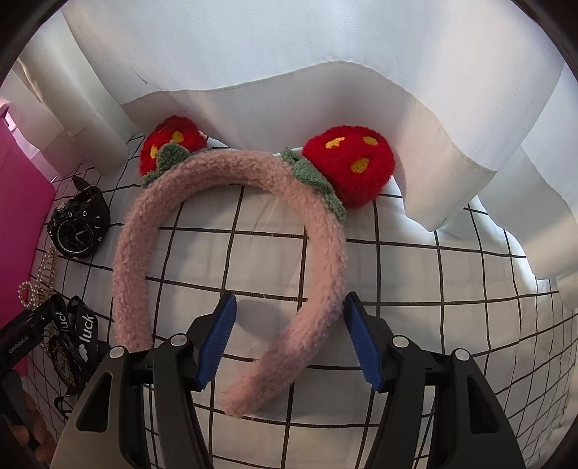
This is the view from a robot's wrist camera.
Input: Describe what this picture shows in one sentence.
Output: A robot gripper's two dark fingers reach over a fuzzy pink headband with red, yellow-spotted decorations, lying on a white surface with a dark grid pattern.
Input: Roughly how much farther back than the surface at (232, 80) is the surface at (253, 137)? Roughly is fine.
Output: About 2 in.
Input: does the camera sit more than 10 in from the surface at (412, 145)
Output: No
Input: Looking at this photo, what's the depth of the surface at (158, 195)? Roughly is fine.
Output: 5 in from the camera.
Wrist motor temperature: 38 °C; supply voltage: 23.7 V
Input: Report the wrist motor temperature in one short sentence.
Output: The wrist motor temperature is 38 °C.
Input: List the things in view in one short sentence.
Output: There is a fuzzy pink headband with red decorations, a white gridded cloth, white draped material, small black items, a beaded chain, a bright pink object and dark gripper fingers.
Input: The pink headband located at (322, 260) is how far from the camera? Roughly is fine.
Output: It's 4 in away.
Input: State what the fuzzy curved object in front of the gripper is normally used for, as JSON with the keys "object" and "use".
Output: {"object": "headband", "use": "worn on the head to hold back hair or as decoration"}
